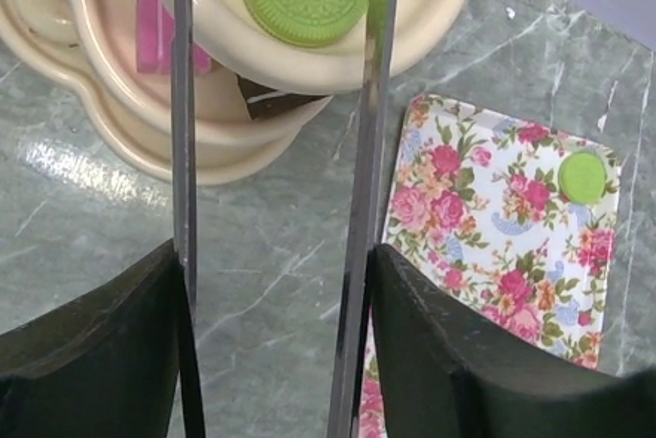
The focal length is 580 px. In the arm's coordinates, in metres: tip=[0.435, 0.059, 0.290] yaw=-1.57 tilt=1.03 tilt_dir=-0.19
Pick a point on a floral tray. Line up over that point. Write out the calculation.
Floral tray: pixel (479, 216)
Spot straight below the gripper: (174, 252)
Gap right in the image ≈ 0.242 m
Gap up in the image ≈ 0.034 m
Image right, in the arm's axes = (cos(yaw), sin(yaw)) = (cos(-1.57), sin(-1.57)) = (0.001, -1.000)
Image up, in the arm's axes = (-sin(yaw), cos(yaw)) = (1.000, 0.001)
Move = gap right · image right + gap up · image up = 0.242 · (0.001, -1.000) + 0.034 · (1.000, 0.001) = (0.034, -0.242) m
Target = tip + move = (0.435, 0.059) + (0.034, -0.242) = (0.469, -0.183) m
Distance to move = √(0.034² + (-0.242)²) = 0.244 m
Lined up before moving (within 0.02 m)? 0.244 ≥ 0.02, so no
